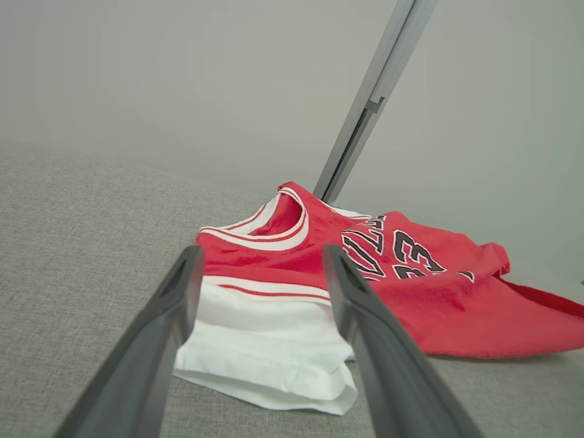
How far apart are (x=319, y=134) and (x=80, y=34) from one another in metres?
0.498

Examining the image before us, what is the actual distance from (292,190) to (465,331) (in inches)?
8.88

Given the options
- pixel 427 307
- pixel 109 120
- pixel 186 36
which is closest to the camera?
pixel 427 307

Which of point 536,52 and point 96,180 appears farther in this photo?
point 536,52

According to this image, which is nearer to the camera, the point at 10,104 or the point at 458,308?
the point at 458,308

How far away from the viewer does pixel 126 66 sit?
1.829 feet

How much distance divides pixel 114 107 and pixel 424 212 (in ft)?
2.579

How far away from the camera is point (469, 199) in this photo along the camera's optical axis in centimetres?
81.8

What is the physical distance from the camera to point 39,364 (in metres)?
0.137

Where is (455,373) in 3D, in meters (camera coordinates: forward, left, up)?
(0.232, -0.127, -0.121)

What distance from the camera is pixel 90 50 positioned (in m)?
0.533

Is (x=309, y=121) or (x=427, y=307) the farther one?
(x=309, y=121)

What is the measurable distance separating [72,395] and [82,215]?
15.7cm

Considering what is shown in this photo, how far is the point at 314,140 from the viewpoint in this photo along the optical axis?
68.9 cm

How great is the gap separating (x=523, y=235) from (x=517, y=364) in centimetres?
79.7

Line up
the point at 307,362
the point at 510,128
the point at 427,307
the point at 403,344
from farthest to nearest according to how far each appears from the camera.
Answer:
the point at 510,128 → the point at 427,307 → the point at 307,362 → the point at 403,344

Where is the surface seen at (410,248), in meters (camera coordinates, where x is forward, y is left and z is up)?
(0.363, -0.140, -0.036)

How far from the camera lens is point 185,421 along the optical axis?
0.141 meters

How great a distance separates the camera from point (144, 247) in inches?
9.05

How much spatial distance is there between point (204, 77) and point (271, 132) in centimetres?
17.4

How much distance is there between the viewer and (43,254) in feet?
0.634

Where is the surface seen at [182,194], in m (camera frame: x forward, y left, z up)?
(0.326, 0.122, 0.027)

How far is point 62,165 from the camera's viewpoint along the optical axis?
0.301m
